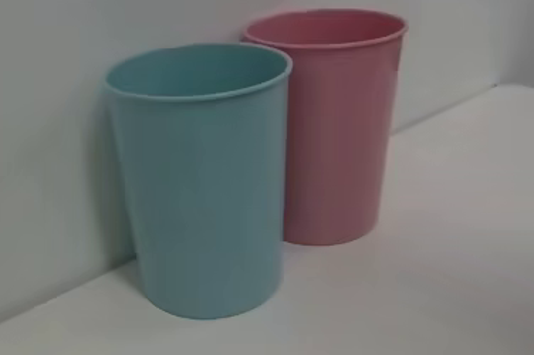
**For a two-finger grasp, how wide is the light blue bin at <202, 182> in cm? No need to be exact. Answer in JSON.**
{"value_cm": 15}

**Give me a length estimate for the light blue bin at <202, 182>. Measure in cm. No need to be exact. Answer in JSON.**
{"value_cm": 27}

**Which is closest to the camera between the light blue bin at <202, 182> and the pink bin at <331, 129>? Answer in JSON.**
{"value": "light blue bin"}

